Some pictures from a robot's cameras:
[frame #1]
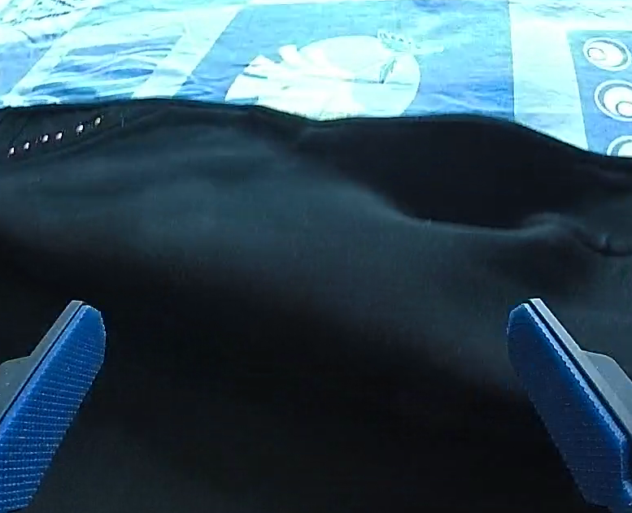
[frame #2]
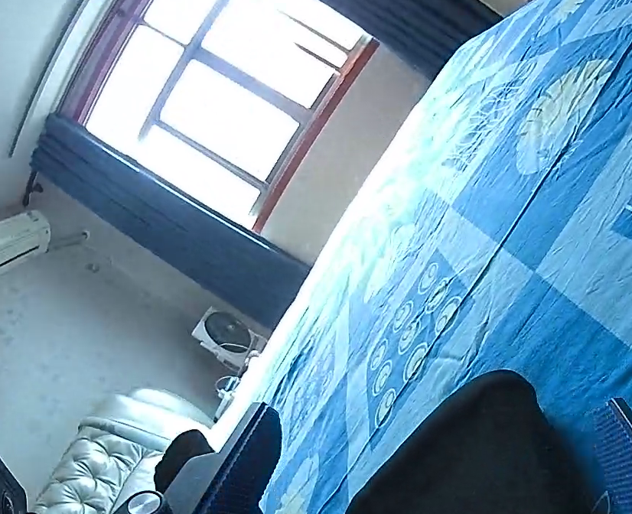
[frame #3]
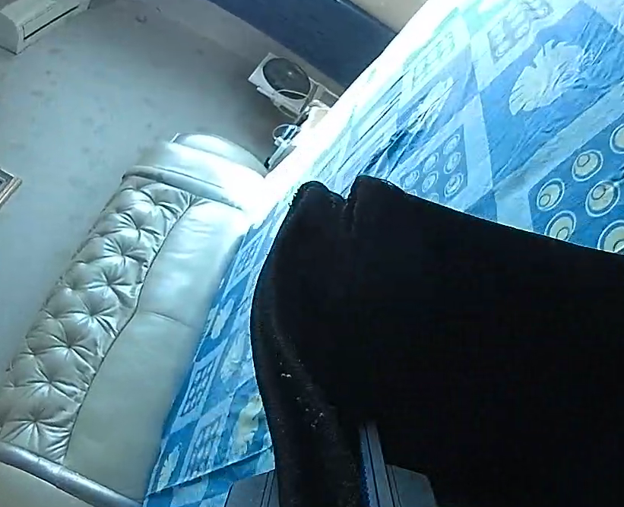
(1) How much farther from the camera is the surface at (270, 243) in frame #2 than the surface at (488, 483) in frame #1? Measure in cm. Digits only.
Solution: 310.2
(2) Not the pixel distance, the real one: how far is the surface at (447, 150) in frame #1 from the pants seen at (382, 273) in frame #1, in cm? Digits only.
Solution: 8.7
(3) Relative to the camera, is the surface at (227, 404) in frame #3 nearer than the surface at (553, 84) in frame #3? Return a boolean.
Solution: False
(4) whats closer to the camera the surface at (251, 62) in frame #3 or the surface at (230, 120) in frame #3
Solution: surface at (230, 120) in frame #3
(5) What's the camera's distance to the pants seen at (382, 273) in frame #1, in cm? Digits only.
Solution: 17.5
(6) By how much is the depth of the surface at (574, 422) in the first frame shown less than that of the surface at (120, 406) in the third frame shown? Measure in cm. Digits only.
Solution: 114.9
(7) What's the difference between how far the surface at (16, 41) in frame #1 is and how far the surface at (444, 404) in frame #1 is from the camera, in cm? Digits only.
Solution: 32.1
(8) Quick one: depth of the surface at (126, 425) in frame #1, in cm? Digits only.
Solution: 19.3
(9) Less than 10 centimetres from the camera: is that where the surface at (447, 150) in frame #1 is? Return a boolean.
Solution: False
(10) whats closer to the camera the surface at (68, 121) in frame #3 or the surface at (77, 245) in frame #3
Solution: surface at (77, 245) in frame #3
